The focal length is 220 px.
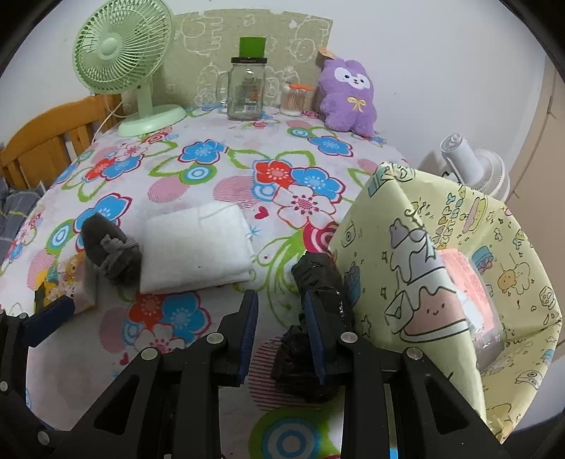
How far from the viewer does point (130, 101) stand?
41.0cm

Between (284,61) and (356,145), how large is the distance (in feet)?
0.98

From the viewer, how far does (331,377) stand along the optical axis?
6.2cm

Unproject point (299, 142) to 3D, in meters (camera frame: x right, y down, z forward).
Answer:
(0.032, -0.173, 0.348)

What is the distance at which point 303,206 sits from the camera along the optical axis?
0.763ft

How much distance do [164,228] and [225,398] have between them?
135 millimetres

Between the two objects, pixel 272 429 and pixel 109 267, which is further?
pixel 109 267

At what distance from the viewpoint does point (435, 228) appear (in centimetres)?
14.8

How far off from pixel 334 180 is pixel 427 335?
9.63 inches

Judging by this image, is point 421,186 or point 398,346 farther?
point 421,186

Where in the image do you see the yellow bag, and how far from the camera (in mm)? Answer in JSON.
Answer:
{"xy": [441, 265], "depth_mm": 66}

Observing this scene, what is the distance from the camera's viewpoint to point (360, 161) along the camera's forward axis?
13.03 inches

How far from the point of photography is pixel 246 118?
15.50 inches

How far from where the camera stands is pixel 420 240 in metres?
0.08

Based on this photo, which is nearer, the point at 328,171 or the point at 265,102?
the point at 328,171

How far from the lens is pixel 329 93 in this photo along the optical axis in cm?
39.4

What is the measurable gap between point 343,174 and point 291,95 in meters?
0.27

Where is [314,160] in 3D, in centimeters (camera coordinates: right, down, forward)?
(5.0, -12.1, 30.7)
